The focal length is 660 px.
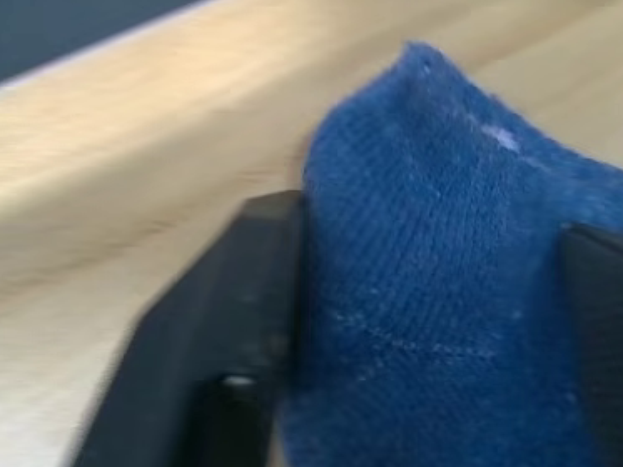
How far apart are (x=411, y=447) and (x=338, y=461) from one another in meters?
0.01

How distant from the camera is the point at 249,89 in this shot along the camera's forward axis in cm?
12.1

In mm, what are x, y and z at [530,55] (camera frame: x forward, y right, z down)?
(130, 46, -37)

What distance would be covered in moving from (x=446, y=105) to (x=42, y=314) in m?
0.07

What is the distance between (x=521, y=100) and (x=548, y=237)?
0.04m

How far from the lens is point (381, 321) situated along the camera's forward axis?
96mm

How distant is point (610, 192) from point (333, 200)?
1.88 inches

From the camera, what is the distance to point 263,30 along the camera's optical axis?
4.89 inches

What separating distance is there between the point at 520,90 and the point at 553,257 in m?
0.04

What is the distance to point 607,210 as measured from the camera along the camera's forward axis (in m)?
0.10

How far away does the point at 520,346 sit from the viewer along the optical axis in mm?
97

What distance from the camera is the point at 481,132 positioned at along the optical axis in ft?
0.34

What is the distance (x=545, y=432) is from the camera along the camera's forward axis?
0.309ft

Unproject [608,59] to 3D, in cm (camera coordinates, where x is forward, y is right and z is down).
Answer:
(13.1, 6.3, -3.7)

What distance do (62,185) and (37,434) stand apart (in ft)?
0.13

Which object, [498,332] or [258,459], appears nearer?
[258,459]

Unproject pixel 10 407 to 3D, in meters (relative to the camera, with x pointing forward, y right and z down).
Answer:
(0.106, -0.045, 0.026)

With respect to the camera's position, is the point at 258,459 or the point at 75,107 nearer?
the point at 258,459

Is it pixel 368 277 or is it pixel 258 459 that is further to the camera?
pixel 368 277

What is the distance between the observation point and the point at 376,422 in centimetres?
9.4

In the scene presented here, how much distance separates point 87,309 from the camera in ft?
0.36
